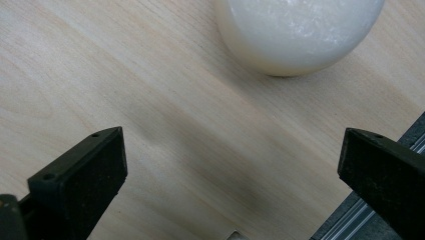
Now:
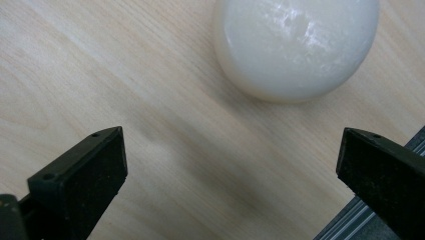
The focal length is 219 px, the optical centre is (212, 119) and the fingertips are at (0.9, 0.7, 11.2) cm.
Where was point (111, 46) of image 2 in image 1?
[111, 29]
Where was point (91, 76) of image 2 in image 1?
[93, 61]
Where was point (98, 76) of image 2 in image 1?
[100, 61]
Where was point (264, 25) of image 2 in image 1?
out of view
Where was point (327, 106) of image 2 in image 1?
[335, 80]
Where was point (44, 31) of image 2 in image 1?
[43, 17]
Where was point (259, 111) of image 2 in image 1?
[266, 89]
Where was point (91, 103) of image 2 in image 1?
[94, 89]
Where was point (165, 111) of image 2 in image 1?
[170, 93]
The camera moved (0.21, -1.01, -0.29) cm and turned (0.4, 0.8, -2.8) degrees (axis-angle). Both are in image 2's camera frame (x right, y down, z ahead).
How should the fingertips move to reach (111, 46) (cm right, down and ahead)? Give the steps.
In image 1: (111, 29)
Lens distortion: small
Corrected for the turn = (111, 29) rotated by (-0.4, -0.8, 2.8) degrees = (112, 25)
Shift in y = 25 − 46 = -21 px
Pixels from centre = 25 − 119 = -94 px
Depth = (focal length × move down − pixels from centre × move ahead) / shift = (219 × (-1.01) − (-94) × (-0.29)) / (-21) = (-221.19 − 27.26) / (-21) = -248.45 / (-21) = 11.8 cm
Right of the camera = (x − centre x) × depth / focal length = (111 − 212) × 11.8 / 219 = -5.4 cm
Down from the camera = (y − centre y) × depth / focal length = (46 − 119) × 11.8 / 219 = -3.9 cm
From the fingertips = (right, down, depth) − fingertips = (-5.4, -3.9, 11.8) − (0.9, 0.7, 11.2) = (-6.3, -4.6, 0.6) cm
Between the fingers? no
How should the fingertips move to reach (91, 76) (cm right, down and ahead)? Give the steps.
In image 1: (93, 61)
Lens distortion: small
Corrected for the turn = (93, 61) rotated by (-0.4, -0.8, 2.8) degrees = (92, 56)
Shift in y = 56 − 76 = -20 px
Pixels from centre = 56 − 119 = -63 px
Depth = (focal length × move down − pixels from centre × move ahead) / shift = (219 × (-1.01) − (-63) × (-0.29)) / (-20) = (-221.19 − 18.27) / (-20) = -239.46 / (-20) = 12.0 cm
Right of the camera = (x − centre x) × depth / focal length = (91 − 212) × 12.0 / 219 = -6.6 cm
Down from the camera = (y − centre y) × depth / focal length = (76 − 119) × 12.0 / 219 = -2.4 cm
From the fingertips = (right, down, depth) − fingertips = (-6.6, -2.4, 12.0) − (0.9, 0.7, 11.2) = (-7.5, -3.1, 0.8) cm
Between the fingers? no
